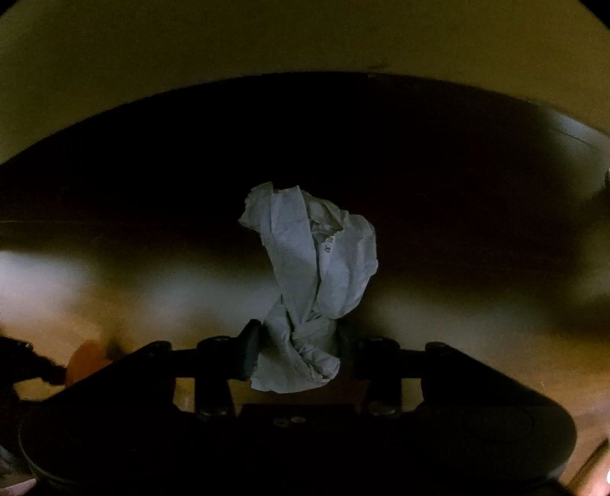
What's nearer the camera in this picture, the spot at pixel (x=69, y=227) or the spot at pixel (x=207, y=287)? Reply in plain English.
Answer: In the comparison between the spot at pixel (x=69, y=227) and the spot at pixel (x=207, y=287), the closer to the camera is the spot at pixel (x=207, y=287).
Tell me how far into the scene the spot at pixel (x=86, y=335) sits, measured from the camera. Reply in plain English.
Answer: The estimated depth of the spot at pixel (x=86, y=335) from the camera is 22.7cm.
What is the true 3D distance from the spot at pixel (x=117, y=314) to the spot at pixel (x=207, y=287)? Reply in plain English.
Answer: The distance from the spot at pixel (x=117, y=314) to the spot at pixel (x=207, y=287) is 10.3cm.
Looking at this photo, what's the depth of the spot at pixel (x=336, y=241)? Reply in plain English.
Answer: From where the picture was taken, the spot at pixel (x=336, y=241) is about 12.2cm away.
